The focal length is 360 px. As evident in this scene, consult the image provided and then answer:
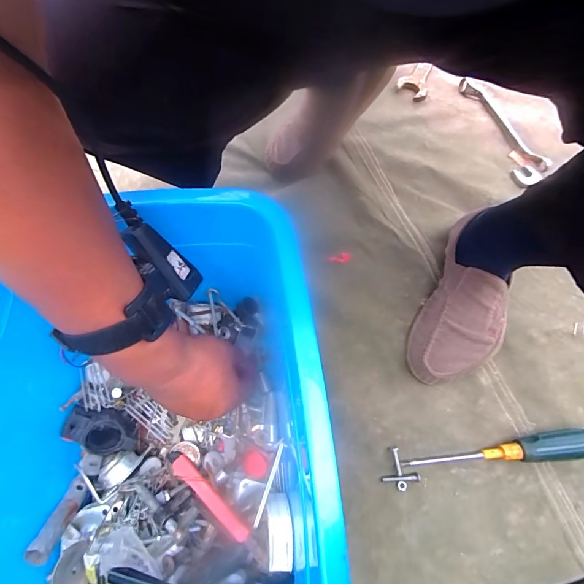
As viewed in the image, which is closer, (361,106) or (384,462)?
(384,462)

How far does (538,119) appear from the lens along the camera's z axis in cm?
64.5

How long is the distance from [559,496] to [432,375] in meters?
0.190

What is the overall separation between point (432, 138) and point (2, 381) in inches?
26.76

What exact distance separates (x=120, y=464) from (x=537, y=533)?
0.455 meters

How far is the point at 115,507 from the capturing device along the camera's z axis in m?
0.362

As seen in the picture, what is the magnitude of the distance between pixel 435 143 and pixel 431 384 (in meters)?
0.403

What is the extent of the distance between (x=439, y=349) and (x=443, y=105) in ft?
1.464

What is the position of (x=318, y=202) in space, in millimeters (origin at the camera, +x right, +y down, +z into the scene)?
(39, -134, 547)

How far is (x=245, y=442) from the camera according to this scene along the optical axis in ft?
1.320

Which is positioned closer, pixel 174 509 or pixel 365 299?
pixel 174 509

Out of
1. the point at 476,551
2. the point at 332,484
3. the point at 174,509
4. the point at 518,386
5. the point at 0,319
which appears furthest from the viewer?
the point at 518,386

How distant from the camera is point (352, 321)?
0.479 m

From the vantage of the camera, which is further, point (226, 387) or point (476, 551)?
point (476, 551)

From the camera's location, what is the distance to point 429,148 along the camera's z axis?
60.5 cm

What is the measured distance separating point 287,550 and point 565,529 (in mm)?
321

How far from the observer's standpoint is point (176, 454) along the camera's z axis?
40.2cm

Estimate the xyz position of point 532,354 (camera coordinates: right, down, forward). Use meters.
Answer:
(0.315, 0.082, 0.481)

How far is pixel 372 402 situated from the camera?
431 millimetres

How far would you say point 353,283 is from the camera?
501mm

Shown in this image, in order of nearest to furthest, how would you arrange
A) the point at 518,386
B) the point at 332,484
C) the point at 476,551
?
the point at 332,484, the point at 476,551, the point at 518,386

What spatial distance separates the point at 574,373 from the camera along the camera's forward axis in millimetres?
475

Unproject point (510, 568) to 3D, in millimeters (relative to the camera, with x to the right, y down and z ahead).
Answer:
(233, 296, 389)
